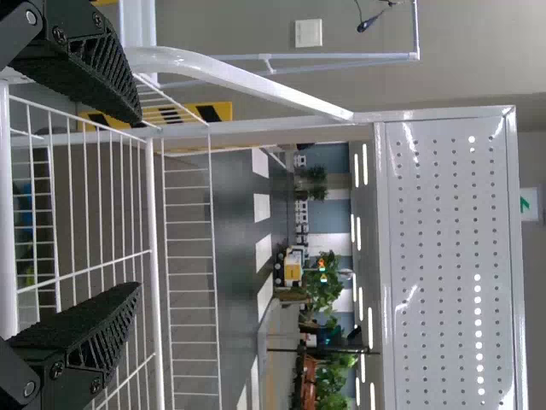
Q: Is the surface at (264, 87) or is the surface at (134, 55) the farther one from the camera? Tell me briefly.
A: The surface at (264, 87) is further away.
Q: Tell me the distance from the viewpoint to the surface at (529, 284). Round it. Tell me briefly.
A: I'd estimate 7 ft.
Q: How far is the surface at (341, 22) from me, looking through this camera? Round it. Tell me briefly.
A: Somewhere near 5 ft.
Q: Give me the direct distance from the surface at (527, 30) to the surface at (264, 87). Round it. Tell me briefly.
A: roughly 5 ft
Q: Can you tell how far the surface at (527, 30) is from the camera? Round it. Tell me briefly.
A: The depth is 4 ft.
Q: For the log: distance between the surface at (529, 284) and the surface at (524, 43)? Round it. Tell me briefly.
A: I get 5 ft.
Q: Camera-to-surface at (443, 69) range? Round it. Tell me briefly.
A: It's about 5 ft away.
